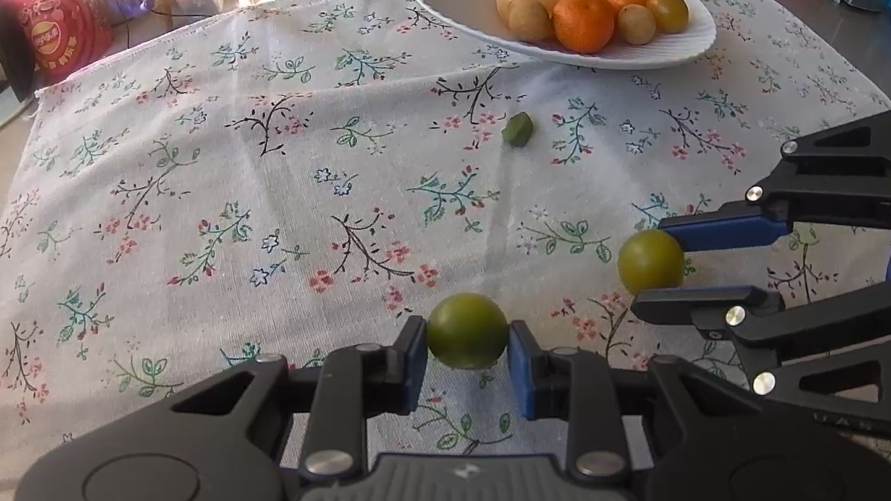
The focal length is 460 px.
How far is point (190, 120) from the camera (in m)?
0.238
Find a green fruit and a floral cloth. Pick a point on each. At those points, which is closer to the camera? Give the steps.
Green fruit: pixel (468, 325), depth ≈ 14.9 cm
Floral cloth: pixel (286, 178), depth ≈ 22.2 cm
Depths: 14.9 < 22.2
Closer: green fruit
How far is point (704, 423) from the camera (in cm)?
6.6
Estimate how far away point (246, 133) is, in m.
0.236
